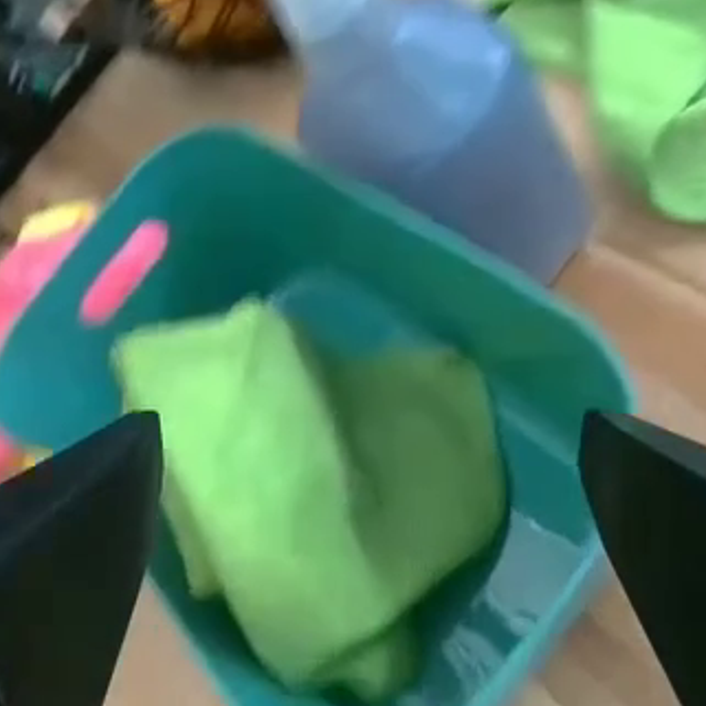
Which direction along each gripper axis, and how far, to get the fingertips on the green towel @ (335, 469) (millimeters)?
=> The gripper should go 2 mm left, 105 mm down and 158 mm forward.
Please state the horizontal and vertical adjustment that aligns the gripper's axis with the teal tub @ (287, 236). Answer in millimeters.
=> The in-plane displacement from the gripper axis to the teal tub @ (287, 236) amounts to 25 mm left and 39 mm down.
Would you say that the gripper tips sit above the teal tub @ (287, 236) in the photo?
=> No.
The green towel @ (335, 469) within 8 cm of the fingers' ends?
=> No
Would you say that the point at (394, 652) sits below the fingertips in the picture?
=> Yes.
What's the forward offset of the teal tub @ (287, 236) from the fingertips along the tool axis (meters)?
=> About 0.288 m.
